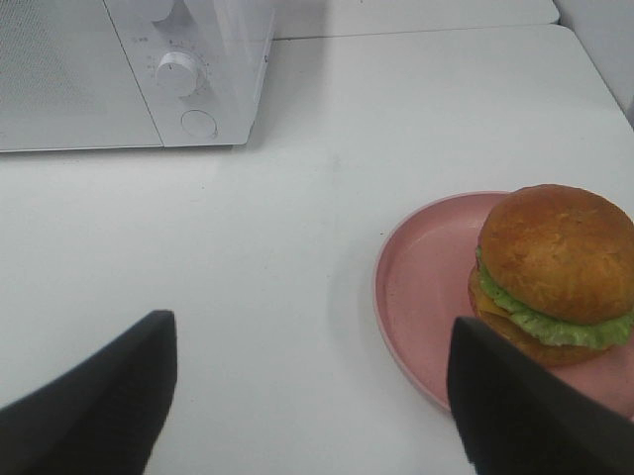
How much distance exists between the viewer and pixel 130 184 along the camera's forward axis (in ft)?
1.689

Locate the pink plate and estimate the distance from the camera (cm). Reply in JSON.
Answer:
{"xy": [388, 297], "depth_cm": 39.3}

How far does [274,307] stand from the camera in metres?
0.399

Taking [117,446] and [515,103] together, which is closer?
[117,446]

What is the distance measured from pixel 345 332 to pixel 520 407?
0.965 ft

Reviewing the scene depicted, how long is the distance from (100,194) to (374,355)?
327 millimetres

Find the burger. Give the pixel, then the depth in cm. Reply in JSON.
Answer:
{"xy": [555, 272], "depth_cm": 29.9}

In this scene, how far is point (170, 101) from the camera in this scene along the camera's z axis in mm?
483

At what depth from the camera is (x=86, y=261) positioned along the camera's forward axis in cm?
45.1

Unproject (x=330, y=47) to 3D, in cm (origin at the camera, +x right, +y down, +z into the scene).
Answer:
(1.7, -22.7, 65.8)

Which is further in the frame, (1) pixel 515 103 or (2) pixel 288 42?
(2) pixel 288 42

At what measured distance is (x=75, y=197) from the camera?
0.511m

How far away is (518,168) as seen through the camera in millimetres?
479

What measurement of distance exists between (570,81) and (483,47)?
116mm

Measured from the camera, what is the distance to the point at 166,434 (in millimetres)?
340

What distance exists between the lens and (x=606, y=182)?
45.6 centimetres

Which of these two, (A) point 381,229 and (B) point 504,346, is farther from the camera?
(A) point 381,229

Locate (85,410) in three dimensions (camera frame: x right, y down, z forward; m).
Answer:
(-0.034, 0.028, 0.073)

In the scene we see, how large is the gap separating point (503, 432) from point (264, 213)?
38.8 centimetres
